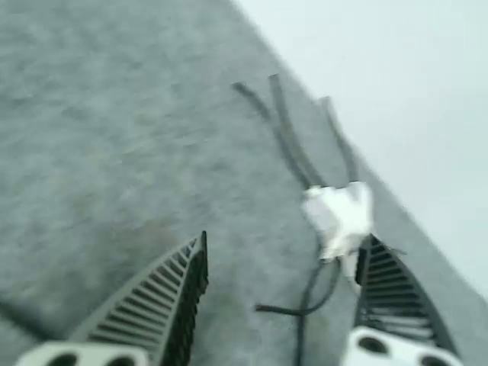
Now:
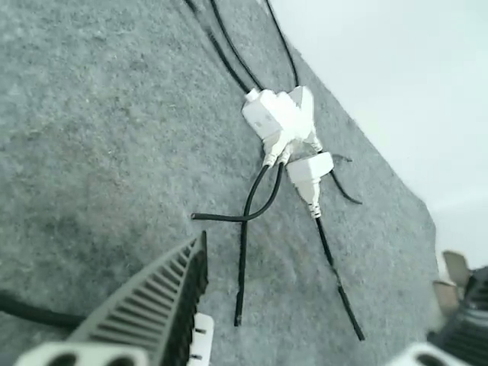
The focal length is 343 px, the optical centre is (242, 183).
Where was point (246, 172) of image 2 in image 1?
[304, 265]
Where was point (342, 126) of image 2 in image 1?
[398, 218]
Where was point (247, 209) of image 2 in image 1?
[305, 303]
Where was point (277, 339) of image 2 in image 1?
out of view
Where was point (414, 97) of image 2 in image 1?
[472, 194]
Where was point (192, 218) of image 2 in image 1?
[255, 309]
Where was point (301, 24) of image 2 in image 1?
[358, 124]
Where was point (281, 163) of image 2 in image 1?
[338, 257]
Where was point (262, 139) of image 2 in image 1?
[320, 233]
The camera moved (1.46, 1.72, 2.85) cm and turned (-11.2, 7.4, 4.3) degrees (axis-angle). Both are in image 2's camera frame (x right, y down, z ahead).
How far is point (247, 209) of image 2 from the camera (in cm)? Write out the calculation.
Same point in image 1: (305, 303)
Lens distortion: small
Without the rotation = (305, 303) rotated by (11.2, -7.4, -4.3) degrees = (264, 227)
Parallax in y = 227 - 209 = 18 px
Pixels from centre = 227 - 183 = 44 px
Depth = (focal length * move down - pixels from centre * move ahead) / parallax = (343 * 1.72 - 44 * 2.85) / 18 = (589.96 - 125.4) / 18 = 464.56 / 18 = 25.8 cm
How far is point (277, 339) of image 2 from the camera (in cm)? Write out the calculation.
Same point in image 1: out of view, so can't triangulate
Depth by eye ~ 25.2 cm
